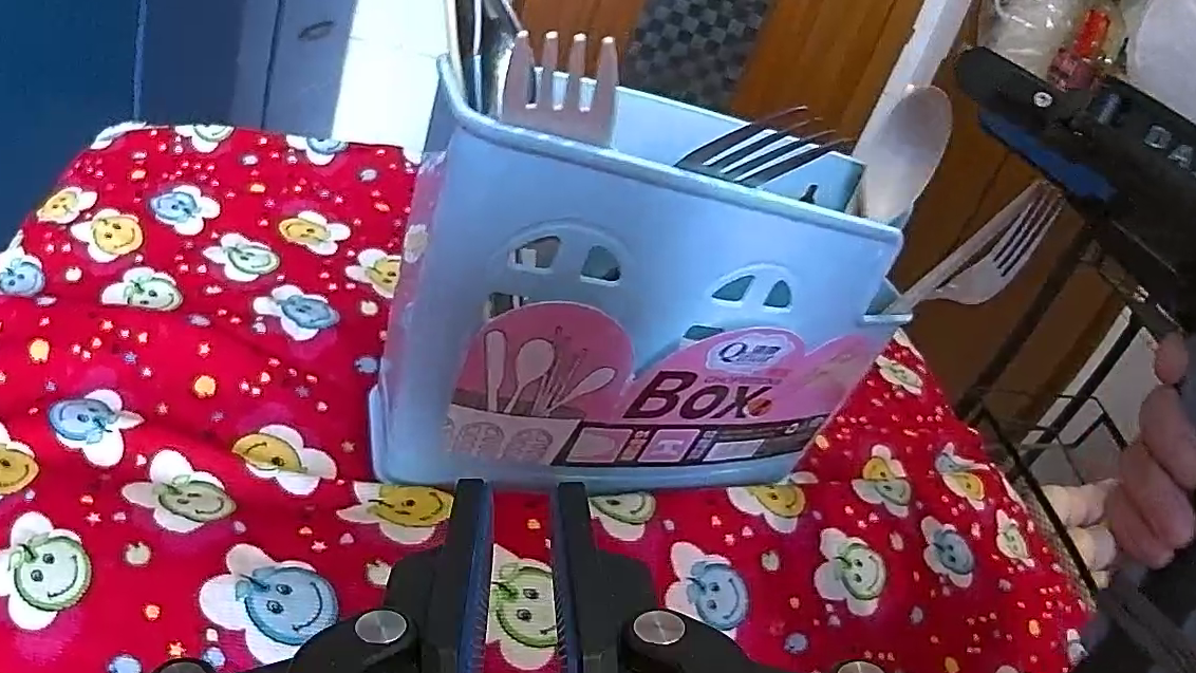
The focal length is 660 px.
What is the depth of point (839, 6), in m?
1.159
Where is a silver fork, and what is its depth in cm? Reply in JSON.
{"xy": [976, 272], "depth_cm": 20.7}
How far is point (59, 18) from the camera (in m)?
0.438
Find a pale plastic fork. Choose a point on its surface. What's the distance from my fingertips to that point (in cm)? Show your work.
Where the fingertips would meet: pixel (526, 501), depth ≈ 13.1 cm
Pale plastic fork: pixel (560, 114), depth ≈ 14.4 cm
Ahead = object depth − fingertip depth = 14.4 − 13.1 = 1.3 cm
Right of the fingertips ≈ 0.8 cm
Down from the fingertips ≈ -8.4 cm
Straight-line distance = √(ahead² + right² + down²) = √(1.3² + 0.8² + (-8.4)²) = 8.5 cm
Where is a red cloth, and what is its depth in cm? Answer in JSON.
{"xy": [73, 510], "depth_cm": 16.5}
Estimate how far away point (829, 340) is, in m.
0.213
